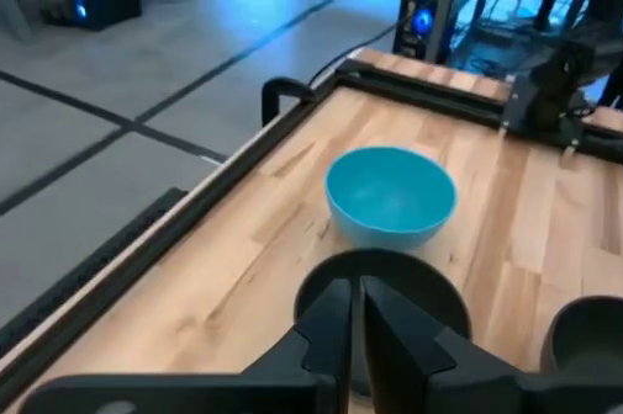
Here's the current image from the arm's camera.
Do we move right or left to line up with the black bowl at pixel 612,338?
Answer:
With the gripper as reference, the black bowl at pixel 612,338 sits to the right.
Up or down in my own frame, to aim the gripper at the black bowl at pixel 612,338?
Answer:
In the gripper's own frame, pointing straight at the black bowl at pixel 612,338 requires the gripper to move down.
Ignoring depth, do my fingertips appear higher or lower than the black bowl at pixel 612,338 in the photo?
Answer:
The fingertips are higher in the photo.
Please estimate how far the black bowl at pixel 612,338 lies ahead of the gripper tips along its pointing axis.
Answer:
Moving straight along its axis, the tool tip reaches the level of the black bowl at pixel 612,338 after 218mm.
